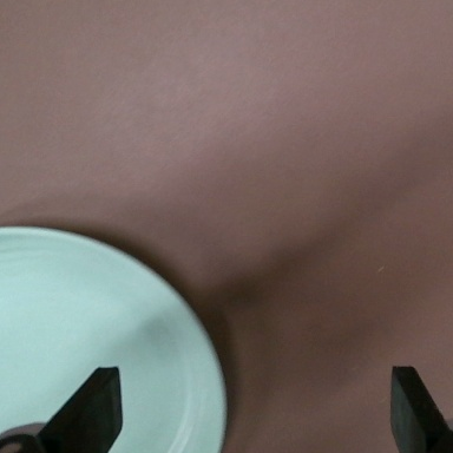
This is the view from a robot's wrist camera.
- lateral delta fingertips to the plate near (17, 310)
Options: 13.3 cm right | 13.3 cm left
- 13.3 cm left
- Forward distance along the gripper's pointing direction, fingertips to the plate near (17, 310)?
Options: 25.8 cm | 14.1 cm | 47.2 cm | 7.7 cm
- 7.7 cm
